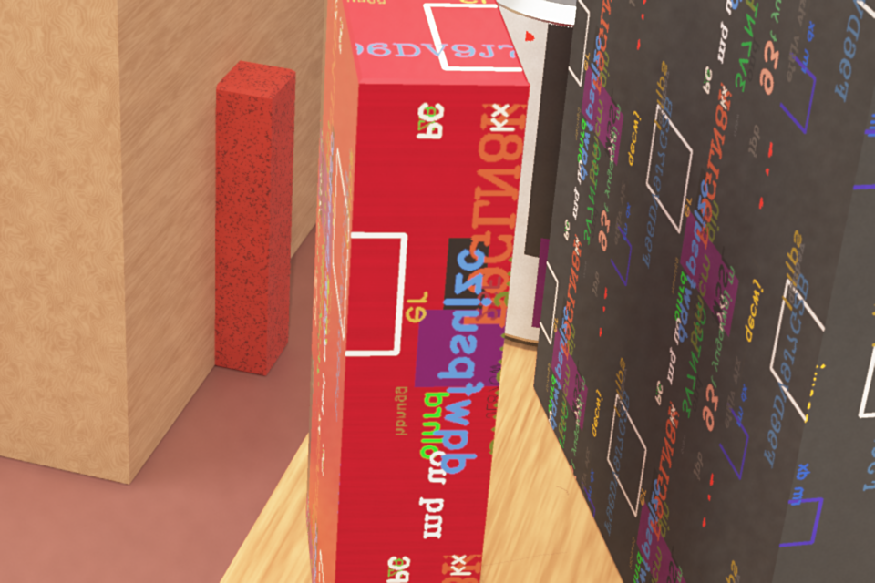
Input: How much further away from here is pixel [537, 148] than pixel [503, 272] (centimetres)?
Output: 19.0 centimeters
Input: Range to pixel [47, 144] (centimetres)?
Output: 161.8 centimeters
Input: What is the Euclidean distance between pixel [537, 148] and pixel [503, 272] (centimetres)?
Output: 19.5 centimeters
